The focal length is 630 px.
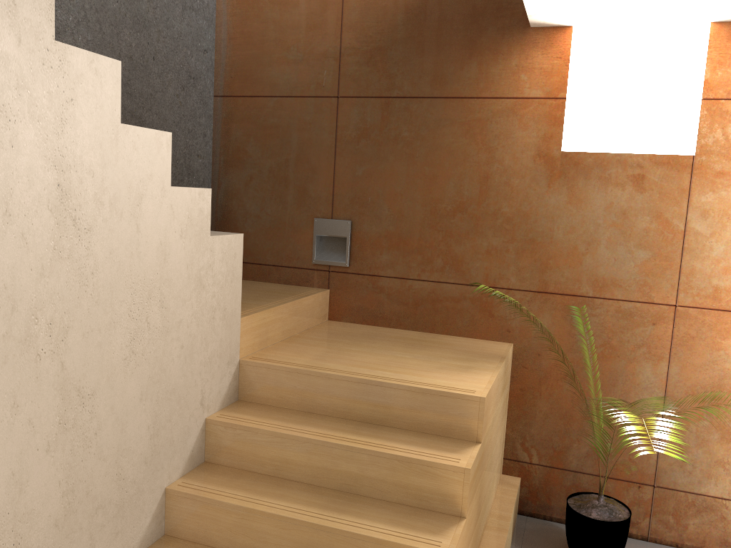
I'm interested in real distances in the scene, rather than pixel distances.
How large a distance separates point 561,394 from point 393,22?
84.2 inches

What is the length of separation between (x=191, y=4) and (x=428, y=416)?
256cm

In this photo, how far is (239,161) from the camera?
12.3 ft

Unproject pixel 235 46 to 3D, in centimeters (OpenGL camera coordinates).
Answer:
(-76, 132, -367)

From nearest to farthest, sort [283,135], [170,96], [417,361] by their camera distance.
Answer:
1. [417,361]
2. [170,96]
3. [283,135]

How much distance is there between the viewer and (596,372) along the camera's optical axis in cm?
320

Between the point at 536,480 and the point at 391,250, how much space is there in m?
1.45

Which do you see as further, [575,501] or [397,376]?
[575,501]

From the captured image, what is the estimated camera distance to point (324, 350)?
2.95 metres

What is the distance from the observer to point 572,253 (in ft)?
10.4

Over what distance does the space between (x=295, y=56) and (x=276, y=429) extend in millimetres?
2140

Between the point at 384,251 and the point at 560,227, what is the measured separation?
36.8 inches

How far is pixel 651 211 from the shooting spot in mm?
3044

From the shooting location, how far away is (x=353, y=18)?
3426 mm

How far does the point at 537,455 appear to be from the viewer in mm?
3339

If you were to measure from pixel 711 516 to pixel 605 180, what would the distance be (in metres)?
1.73

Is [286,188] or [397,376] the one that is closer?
[397,376]

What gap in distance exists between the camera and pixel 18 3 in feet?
5.00

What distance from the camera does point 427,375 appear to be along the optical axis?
263 cm

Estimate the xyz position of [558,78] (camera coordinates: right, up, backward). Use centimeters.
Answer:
(95, 96, -312)

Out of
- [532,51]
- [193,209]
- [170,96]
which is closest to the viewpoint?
[193,209]

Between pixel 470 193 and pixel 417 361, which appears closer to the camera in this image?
pixel 417 361

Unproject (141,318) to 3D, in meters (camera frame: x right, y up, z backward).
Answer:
(-0.73, -0.15, -2.07)
